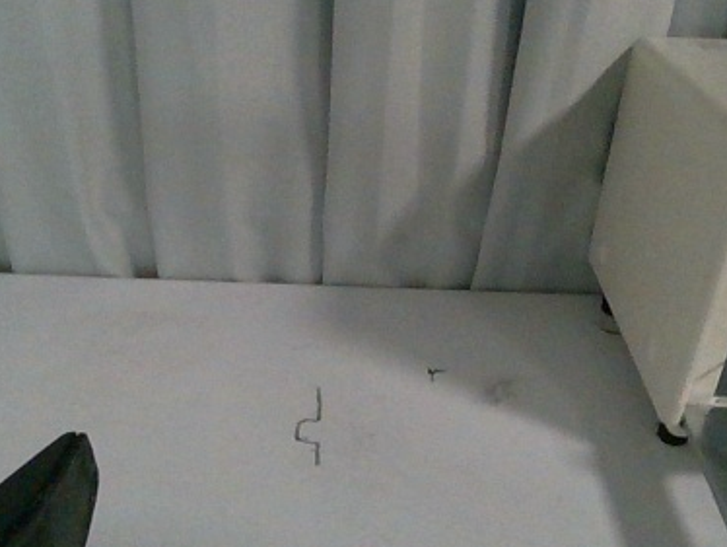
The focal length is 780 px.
[request] Robot, is the oven located at (681, 207) under 22 centimeters from your finger tips? Write 1 for yes and 0 for no.
[reply] 0
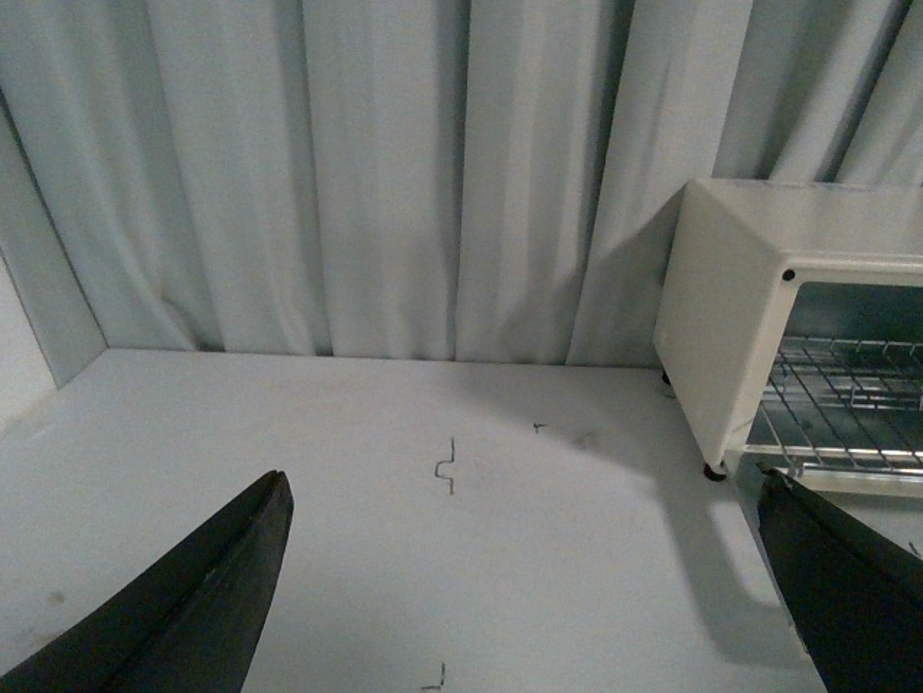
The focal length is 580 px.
[request] Robot, is the oven located at (749, 316) under 20 centimeters from your finger tips? Write 1 for yes and 0 for no.
[reply] 0
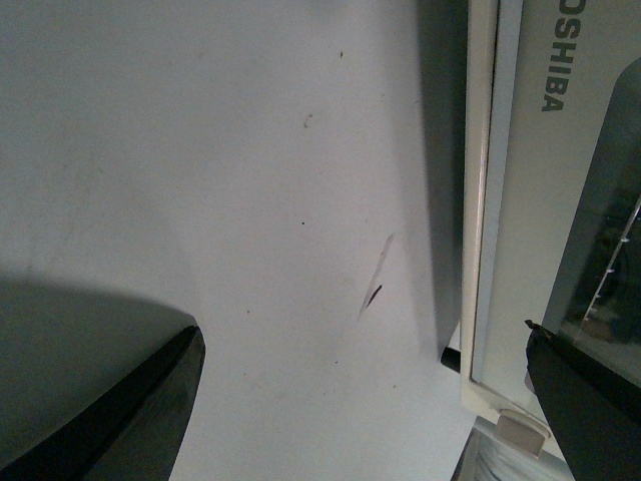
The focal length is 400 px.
[request] Robot, is the small dark scratch located at (375, 295) under 5.9 centimeters from your finger tips? Write 1 for yes and 0 for no.
[reply] 0
